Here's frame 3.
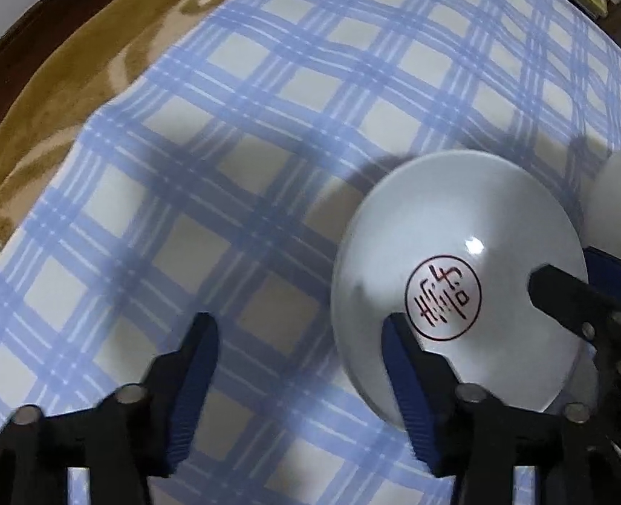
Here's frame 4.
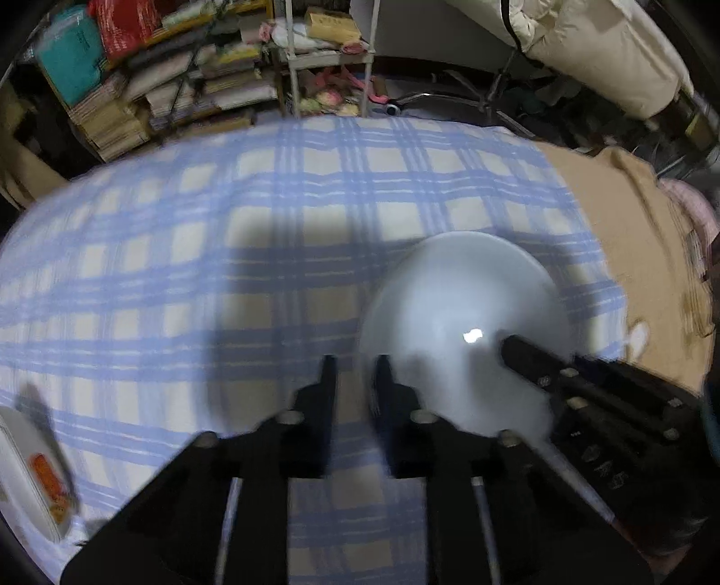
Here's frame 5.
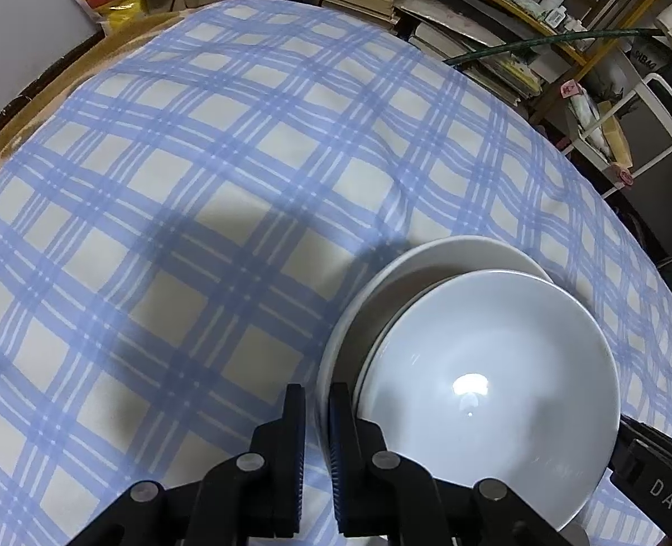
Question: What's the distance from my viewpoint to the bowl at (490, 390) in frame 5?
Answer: 13.9 cm

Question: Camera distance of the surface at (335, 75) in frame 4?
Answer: 70.4 cm

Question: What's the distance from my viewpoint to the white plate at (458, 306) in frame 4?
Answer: 14.5 cm

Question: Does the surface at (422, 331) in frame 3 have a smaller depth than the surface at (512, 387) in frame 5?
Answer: nope

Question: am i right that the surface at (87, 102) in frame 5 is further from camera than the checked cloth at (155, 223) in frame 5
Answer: yep

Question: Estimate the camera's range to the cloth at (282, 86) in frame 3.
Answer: 19.3 cm

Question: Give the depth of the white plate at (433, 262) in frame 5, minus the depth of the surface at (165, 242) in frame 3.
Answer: -2.7 cm

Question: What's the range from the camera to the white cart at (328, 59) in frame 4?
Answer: 45.0 cm

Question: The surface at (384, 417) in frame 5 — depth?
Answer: 12.7 cm

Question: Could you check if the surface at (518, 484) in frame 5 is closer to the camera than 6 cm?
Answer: nope

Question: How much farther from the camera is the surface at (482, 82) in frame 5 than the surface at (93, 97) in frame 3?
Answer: 60.2 cm

